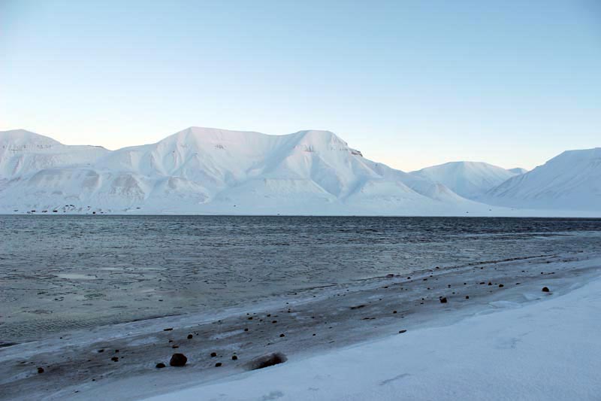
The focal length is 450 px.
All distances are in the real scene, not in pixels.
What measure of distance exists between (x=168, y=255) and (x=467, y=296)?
27395 mm

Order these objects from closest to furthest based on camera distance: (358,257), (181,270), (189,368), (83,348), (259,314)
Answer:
(189,368) → (83,348) → (259,314) → (181,270) → (358,257)

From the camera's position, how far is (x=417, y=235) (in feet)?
227

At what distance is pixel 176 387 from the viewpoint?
7.63 metres

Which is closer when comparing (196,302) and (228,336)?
(228,336)

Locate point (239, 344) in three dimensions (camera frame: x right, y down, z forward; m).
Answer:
(-1.50, 3.54, 10.95)

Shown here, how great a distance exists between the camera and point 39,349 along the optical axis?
1120 centimetres

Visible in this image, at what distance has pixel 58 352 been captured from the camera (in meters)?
10.8

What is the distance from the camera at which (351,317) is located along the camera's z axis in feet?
44.3

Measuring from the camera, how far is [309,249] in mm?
42938

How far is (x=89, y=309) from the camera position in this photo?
52.7ft

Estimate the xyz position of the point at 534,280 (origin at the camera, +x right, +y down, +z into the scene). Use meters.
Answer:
(9.85, 3.35, 18.78)

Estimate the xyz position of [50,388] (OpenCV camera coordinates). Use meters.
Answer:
(-4.70, 3.54, 8.40)

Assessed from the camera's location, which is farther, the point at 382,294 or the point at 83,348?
the point at 382,294

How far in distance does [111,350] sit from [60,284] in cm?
1310

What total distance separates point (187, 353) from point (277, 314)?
15.0 ft

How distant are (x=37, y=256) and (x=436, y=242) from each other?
40637 millimetres

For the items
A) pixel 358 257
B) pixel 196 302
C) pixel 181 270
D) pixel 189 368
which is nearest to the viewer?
pixel 189 368

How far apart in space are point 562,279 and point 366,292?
788 centimetres

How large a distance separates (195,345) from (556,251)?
37.1 meters

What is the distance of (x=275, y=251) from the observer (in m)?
40.7

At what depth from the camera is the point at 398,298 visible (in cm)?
1659

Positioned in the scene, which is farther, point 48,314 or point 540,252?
point 540,252
